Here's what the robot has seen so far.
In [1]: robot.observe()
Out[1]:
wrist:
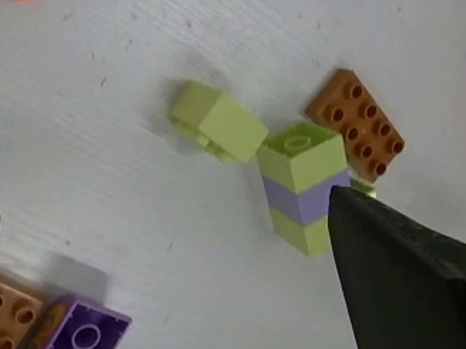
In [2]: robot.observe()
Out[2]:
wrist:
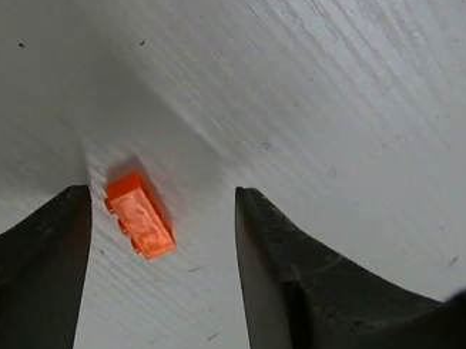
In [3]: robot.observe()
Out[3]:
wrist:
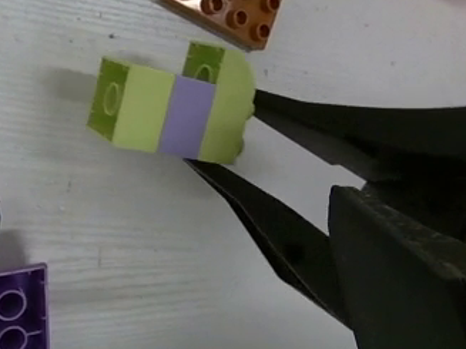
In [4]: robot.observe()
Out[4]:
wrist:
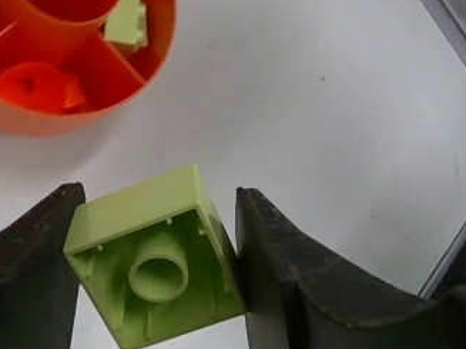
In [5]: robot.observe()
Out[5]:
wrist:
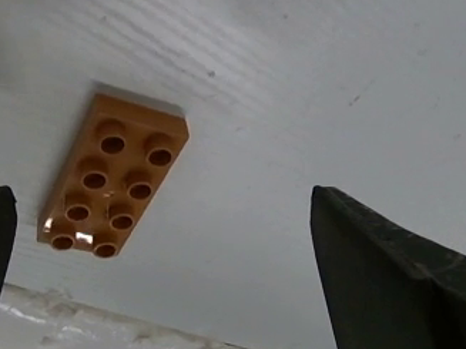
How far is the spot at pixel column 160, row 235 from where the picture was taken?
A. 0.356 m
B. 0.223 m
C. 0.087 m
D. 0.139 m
B
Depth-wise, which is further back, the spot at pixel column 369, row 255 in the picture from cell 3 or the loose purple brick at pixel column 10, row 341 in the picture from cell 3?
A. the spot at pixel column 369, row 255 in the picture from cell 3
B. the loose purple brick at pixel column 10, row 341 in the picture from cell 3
B
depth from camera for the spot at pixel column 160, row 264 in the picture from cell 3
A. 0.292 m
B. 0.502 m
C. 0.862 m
A
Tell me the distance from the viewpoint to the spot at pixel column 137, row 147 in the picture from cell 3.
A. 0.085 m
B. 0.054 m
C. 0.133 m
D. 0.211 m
D
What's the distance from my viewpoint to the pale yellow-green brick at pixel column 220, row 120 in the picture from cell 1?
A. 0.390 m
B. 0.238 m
B
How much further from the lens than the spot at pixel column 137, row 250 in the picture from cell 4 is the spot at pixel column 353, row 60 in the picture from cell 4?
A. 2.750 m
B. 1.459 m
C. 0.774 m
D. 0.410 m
D
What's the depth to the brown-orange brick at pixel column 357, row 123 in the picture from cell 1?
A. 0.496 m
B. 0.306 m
B
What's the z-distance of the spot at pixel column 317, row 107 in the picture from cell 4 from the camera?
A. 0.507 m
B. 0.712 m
A
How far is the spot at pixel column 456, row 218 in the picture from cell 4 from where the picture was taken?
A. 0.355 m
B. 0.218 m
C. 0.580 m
C
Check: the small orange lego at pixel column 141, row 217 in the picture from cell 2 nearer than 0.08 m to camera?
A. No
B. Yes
A
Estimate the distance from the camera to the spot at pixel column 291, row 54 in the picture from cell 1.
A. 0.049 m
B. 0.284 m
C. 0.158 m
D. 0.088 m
B
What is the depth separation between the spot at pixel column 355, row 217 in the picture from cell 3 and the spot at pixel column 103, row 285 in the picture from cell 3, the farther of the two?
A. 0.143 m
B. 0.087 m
A
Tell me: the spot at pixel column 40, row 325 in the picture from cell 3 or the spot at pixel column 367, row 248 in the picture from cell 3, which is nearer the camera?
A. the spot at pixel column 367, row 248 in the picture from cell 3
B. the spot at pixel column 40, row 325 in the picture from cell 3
A
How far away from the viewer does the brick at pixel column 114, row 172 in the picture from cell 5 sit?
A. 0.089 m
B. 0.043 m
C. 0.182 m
C
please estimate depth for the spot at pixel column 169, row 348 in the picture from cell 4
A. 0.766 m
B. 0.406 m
B
